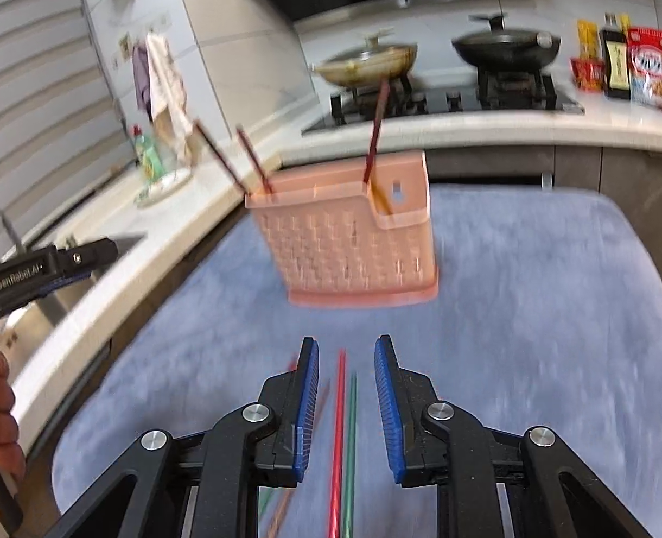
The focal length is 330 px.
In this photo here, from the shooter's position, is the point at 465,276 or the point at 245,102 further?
the point at 245,102

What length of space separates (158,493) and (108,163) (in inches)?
47.94

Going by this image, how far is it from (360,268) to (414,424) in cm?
27.7

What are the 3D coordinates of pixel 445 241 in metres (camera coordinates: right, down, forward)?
(0.153, -0.036, 0.431)

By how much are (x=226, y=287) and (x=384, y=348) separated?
1.351 ft

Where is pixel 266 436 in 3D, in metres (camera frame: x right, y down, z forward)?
(-0.016, 0.041, 0.074)

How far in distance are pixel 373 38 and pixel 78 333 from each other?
3.227 ft

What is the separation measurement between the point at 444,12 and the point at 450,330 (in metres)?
1.132

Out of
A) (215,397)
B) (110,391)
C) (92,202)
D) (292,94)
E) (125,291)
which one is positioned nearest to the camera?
(215,397)

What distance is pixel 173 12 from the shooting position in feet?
2.104

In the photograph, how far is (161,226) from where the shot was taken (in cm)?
63.2

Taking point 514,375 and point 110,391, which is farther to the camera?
point 110,391

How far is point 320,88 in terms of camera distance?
48.92 inches

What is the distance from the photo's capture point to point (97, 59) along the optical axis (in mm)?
797

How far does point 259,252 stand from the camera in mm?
540

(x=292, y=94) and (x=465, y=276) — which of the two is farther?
(x=292, y=94)

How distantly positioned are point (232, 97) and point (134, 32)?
0.425m

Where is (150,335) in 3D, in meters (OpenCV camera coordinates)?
(-0.269, 0.099, 0.442)

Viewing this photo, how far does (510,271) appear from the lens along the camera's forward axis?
0.352 metres

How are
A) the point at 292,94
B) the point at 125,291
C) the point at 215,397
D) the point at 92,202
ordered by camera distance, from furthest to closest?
the point at 292,94 → the point at 92,202 → the point at 125,291 → the point at 215,397

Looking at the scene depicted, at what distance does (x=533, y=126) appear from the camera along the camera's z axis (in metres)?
0.549

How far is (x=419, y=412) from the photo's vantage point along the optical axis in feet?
0.265

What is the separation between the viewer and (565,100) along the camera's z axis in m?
0.626
